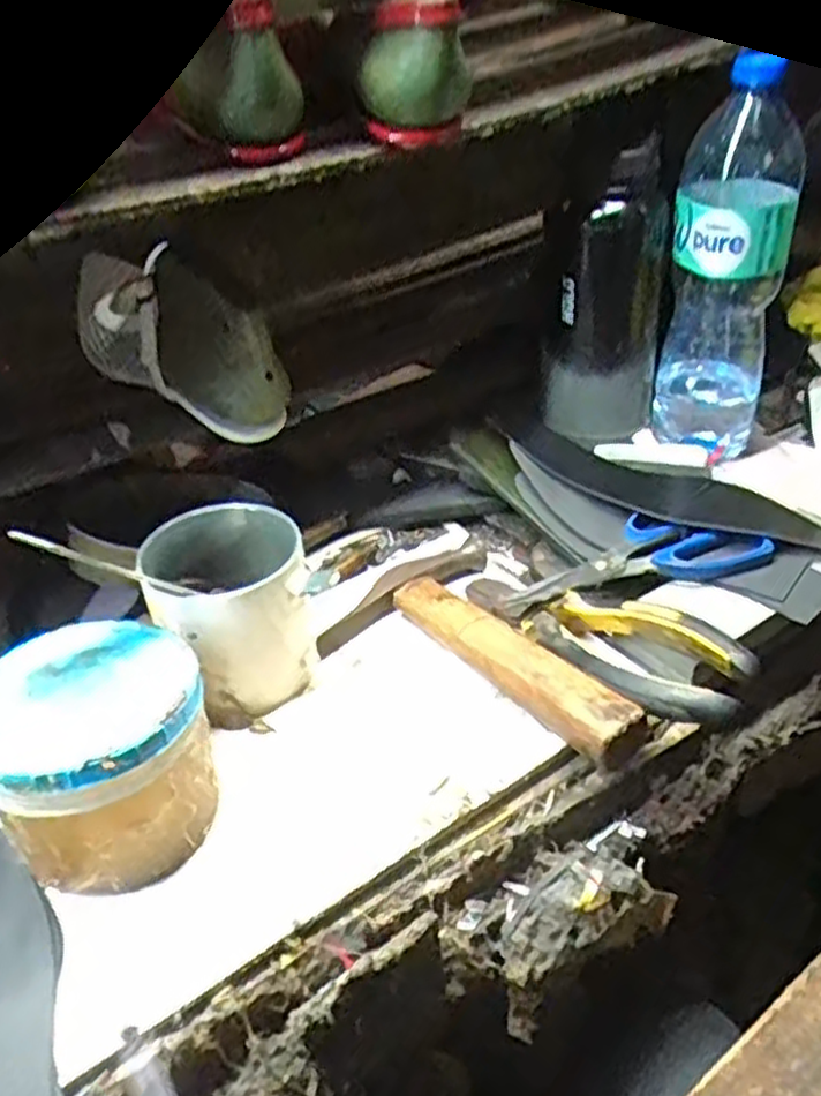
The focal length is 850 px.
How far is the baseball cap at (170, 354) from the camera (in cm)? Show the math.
Edge pixels: (80, 268), (285, 426)
Physical span ≈ 17.8 cm
Span in the image = √((285 - 80)² + (426 - 268)²) = 259 px
Depth = focal length × physical span / span in the image = 850 × 17.8 / 259 = 58.4 cm
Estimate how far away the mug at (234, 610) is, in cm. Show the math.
Edge pixels: (226, 503), (226, 728)
Physical span ≈ 12.9 cm
Span in the image = 728 - 503 = 225 px
Depth = focal length × physical span / span in the image = 850 × 12.9 / 225 = 48.7 cm
